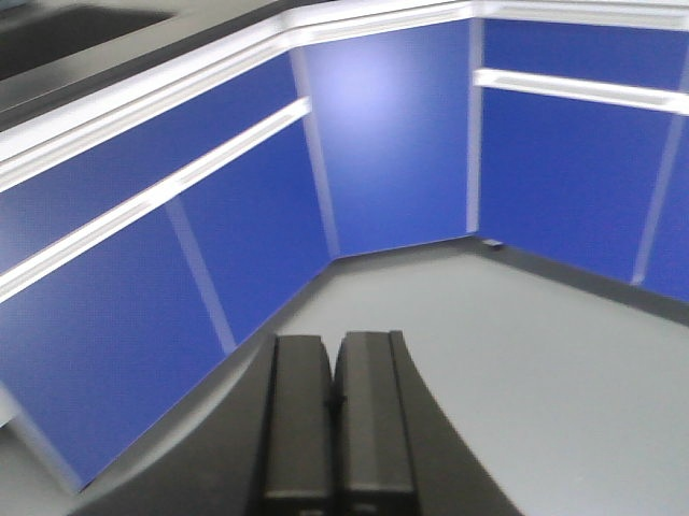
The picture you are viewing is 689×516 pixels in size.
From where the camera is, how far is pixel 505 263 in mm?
1415

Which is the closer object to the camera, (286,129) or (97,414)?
(97,414)

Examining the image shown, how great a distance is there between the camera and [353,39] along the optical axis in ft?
3.529

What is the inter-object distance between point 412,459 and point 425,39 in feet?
3.662

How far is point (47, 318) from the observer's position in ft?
2.692

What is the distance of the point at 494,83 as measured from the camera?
113.7cm

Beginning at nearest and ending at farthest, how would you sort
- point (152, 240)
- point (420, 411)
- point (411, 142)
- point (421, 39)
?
point (420, 411) < point (152, 240) < point (421, 39) < point (411, 142)

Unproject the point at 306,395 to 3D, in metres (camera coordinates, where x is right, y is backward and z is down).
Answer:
(-0.005, -0.099, 0.030)

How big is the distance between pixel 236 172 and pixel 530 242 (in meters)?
0.744

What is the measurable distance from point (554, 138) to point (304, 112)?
0.534 m

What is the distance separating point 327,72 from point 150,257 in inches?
20.55

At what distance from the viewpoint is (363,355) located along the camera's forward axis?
109 mm

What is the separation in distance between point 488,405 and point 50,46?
1.209m

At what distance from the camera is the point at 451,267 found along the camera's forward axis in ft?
4.702

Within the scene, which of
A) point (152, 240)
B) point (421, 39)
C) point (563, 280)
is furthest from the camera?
point (563, 280)

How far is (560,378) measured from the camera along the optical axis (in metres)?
1.115

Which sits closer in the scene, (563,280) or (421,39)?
(421,39)

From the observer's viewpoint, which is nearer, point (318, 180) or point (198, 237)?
point (198, 237)

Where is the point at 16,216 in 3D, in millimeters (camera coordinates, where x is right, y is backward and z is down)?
(-443, -743, -28)

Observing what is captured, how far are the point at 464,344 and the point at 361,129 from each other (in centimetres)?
54.6

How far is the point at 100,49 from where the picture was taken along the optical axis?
0.852 meters

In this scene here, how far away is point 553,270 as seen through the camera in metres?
1.369

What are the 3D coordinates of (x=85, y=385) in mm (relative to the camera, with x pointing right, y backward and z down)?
(-423, -907, 254)
